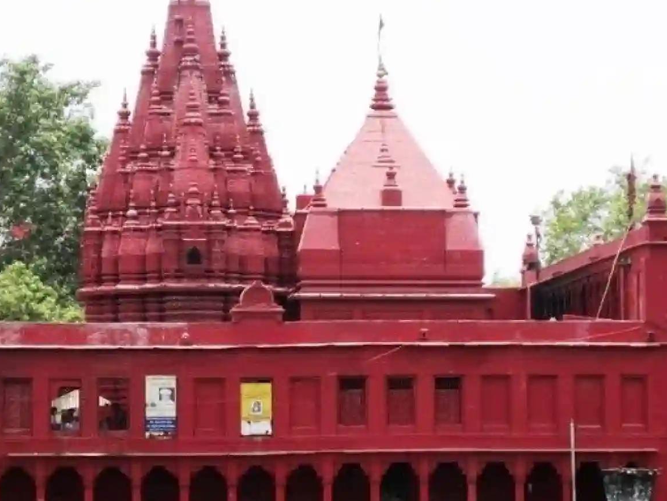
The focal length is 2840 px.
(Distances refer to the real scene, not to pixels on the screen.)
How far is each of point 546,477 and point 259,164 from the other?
10.7 metres

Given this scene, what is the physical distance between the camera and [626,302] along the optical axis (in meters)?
60.6

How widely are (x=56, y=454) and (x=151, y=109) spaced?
36.9ft

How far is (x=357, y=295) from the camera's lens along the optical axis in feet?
204

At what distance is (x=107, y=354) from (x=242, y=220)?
23.6 ft

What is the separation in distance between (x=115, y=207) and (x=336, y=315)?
6.82 metres

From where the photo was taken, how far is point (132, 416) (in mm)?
58240

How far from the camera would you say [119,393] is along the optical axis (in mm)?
58513

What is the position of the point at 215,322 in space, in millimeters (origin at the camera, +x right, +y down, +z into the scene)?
(-2511, 1533, 60650)

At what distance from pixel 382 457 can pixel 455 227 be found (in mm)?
6470

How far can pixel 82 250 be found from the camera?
6918cm

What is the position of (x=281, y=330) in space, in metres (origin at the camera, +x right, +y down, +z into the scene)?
(-1.07, 1.65, 58.56)

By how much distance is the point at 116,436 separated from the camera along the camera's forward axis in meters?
58.3

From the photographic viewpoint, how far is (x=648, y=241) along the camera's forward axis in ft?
192

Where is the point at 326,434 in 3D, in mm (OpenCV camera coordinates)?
(-154, 3776, 58466)

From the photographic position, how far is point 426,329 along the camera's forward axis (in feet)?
192

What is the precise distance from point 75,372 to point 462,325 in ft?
26.3

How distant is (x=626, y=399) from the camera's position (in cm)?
5899
